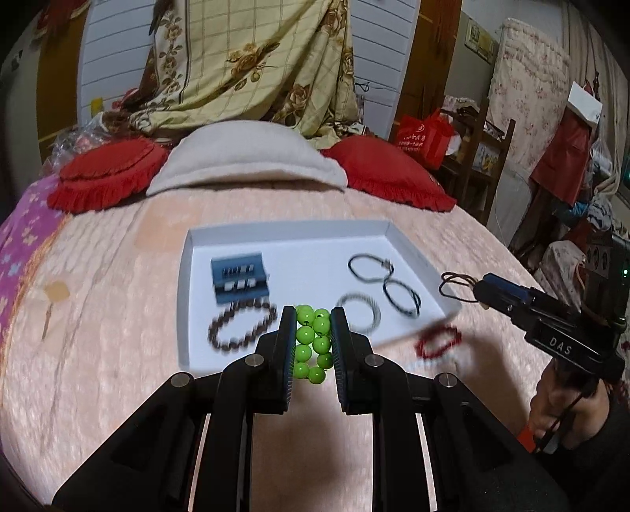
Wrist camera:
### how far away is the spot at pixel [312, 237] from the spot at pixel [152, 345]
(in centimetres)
27.2 cm

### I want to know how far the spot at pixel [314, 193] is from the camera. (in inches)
20.2 in

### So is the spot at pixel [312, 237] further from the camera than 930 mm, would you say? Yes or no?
no

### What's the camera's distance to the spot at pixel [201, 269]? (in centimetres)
29.4 cm

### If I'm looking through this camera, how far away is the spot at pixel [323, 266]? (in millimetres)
338 mm

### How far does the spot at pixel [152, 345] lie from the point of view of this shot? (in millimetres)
200 mm

